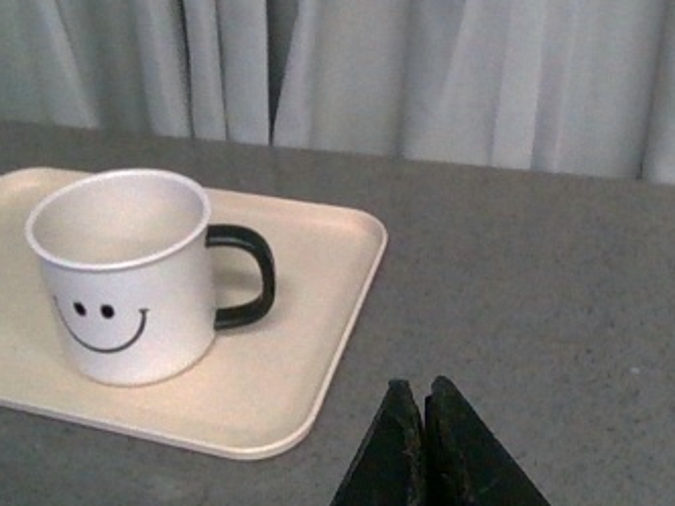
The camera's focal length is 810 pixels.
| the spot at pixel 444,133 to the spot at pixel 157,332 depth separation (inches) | 8 |
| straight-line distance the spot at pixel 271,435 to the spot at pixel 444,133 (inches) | 12 |
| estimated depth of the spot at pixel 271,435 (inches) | 16 |
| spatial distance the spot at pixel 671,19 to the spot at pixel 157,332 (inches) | 16 |
